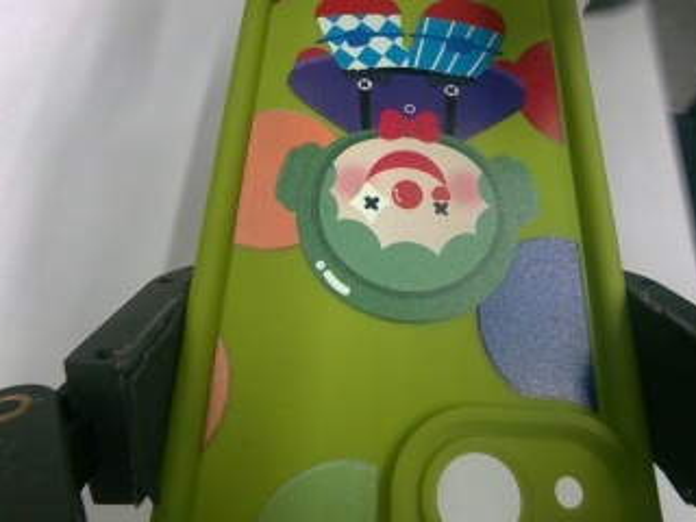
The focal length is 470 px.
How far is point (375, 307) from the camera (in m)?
0.075
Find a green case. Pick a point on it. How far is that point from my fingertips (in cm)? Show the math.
Where the fingertips would meet: at (394, 292), depth ≈ 11.4 cm
Green case: at (407, 383), depth ≈ 7.2 cm
Ahead = object depth − fingertip depth = 7.2 − 11.4 = -4.2 cm
Right of the fingertips ≈ -0.2 cm
Down from the fingertips ≈ 1.1 cm
Distance = √(ahead² + right² + down²) = √((-4.2)² + (-0.2)² + 1.1²) = 4.3 cm
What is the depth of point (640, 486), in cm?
6.5
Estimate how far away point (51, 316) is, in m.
0.147
